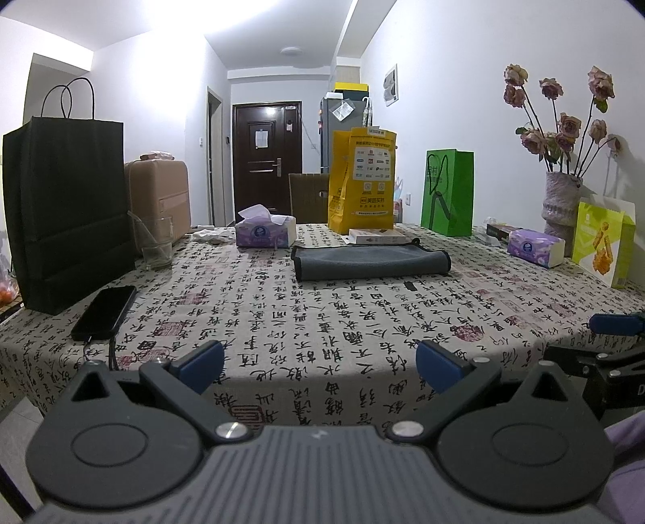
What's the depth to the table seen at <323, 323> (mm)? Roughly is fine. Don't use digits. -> Three hundred sixty-nine millimetres
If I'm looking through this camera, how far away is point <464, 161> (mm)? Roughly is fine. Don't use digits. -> Seven hundred eighty-eight millimetres
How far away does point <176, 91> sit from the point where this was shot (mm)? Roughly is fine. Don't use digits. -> Two thousand four hundred thirty-one millimetres
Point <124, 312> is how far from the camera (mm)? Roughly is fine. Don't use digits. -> Three hundred sixty-two millimetres
